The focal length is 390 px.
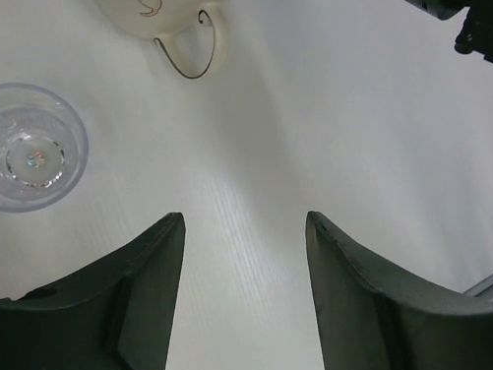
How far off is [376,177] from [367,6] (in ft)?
0.692

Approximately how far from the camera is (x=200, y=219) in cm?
37.4

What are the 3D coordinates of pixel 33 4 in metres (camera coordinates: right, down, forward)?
(-0.187, -0.159, 0.327)

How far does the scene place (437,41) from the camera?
0.506m

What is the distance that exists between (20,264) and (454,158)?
50.9cm

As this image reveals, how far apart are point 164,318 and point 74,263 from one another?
0.812 ft

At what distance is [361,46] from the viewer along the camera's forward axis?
0.457 meters

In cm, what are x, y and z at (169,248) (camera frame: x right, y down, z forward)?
(-2.5, 2.1, 12.6)

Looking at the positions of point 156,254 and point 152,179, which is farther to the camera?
point 152,179

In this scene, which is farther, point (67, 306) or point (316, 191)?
point (316, 191)

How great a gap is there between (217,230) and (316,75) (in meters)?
0.207

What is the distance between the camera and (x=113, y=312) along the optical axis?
75 millimetres

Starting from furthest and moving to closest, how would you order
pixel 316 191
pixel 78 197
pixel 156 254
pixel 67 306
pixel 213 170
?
1. pixel 316 191
2. pixel 213 170
3. pixel 78 197
4. pixel 156 254
5. pixel 67 306

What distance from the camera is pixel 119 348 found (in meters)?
0.078

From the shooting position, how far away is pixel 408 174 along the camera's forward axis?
475 mm

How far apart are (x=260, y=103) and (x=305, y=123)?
57 millimetres

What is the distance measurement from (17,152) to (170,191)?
134 mm

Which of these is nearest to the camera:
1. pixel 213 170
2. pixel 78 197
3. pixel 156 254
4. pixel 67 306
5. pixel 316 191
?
pixel 67 306

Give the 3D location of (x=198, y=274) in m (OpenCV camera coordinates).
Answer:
(-0.046, 0.085, 0.371)

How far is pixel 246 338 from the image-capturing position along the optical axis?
386mm

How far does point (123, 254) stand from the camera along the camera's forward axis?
10.2cm

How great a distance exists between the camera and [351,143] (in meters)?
0.445

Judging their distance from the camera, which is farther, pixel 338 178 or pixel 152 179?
pixel 338 178
